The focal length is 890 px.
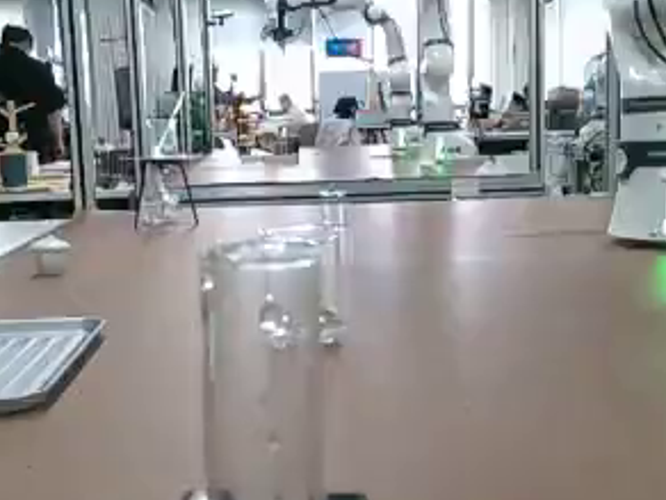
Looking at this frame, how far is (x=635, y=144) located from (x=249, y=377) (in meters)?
1.229

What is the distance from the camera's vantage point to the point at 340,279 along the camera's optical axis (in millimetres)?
1070

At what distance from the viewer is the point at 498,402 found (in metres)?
0.615

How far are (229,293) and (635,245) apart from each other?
119.8 cm

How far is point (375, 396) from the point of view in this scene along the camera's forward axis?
0.634 metres

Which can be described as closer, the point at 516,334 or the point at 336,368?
the point at 336,368

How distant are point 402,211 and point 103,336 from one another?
998 mm

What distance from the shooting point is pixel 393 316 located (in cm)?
87.2

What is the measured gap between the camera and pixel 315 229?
150.8 centimetres

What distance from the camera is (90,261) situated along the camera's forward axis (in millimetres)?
1275

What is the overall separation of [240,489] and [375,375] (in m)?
0.553

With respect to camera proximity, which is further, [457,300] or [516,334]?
[457,300]

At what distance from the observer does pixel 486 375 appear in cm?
67.5

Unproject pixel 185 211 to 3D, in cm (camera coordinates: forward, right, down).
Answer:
(186.3, -30.9, -8.1)

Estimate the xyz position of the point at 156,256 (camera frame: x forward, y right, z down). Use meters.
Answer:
(1.301, -0.260, 0.010)

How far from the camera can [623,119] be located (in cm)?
127.7

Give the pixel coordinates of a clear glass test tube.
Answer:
(267, 453)
